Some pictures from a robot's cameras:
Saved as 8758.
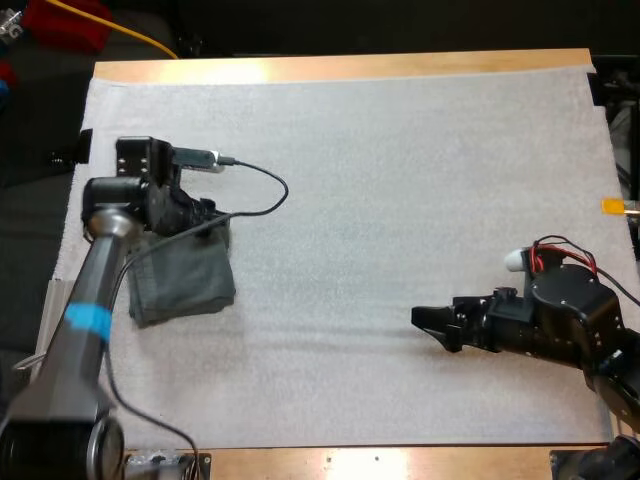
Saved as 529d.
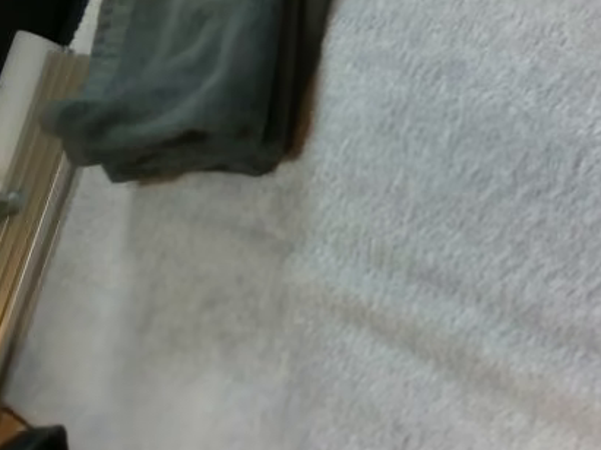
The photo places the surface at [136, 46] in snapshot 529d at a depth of 537 mm.
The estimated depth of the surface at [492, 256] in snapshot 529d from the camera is 390 mm.
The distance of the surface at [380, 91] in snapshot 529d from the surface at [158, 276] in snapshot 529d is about 196 mm.
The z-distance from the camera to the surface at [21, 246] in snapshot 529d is 693 mm.
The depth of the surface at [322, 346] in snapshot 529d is 449 mm.
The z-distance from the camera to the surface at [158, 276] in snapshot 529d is 571 mm.
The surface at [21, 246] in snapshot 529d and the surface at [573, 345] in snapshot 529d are 472 mm apart.
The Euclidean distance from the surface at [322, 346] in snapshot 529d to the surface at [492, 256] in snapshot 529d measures 106 mm.
